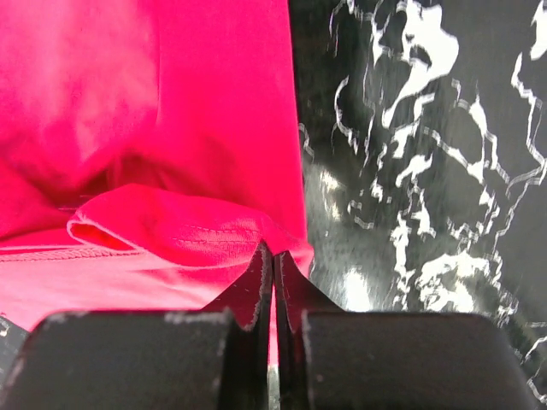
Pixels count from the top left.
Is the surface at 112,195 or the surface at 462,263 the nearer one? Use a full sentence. Weighing the surface at 112,195 against the surface at 462,263 for camera distance, the nearer is the surface at 112,195.
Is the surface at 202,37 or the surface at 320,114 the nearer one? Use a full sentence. Weighing the surface at 202,37 against the surface at 320,114 for camera distance, the nearer is the surface at 202,37.
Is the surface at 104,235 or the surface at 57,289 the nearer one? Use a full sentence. Weighing the surface at 104,235 against the surface at 57,289 for camera distance, the nearer is the surface at 104,235.
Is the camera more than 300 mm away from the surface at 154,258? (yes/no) no
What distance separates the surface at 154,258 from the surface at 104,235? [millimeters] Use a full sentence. The actual distance between the surface at 154,258 and the surface at 104,235 is close to 23 mm.
